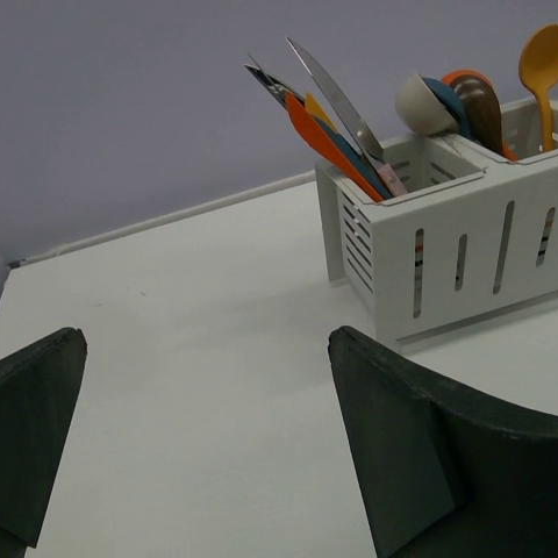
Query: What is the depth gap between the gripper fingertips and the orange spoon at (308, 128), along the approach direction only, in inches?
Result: around 7.8 in
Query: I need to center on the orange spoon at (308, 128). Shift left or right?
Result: right
